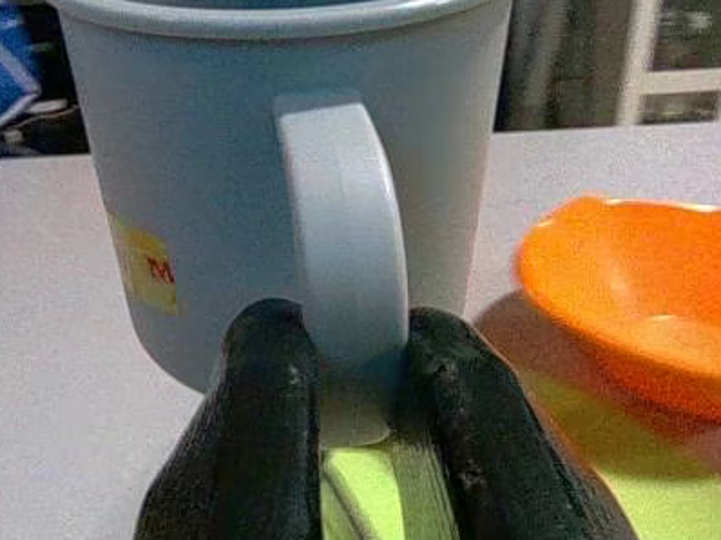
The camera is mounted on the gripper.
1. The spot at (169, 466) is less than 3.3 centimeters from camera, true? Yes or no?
No.
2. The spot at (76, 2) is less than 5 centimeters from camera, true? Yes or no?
No.
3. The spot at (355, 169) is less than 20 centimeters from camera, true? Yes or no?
Yes.
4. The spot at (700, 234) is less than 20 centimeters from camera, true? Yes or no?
No.
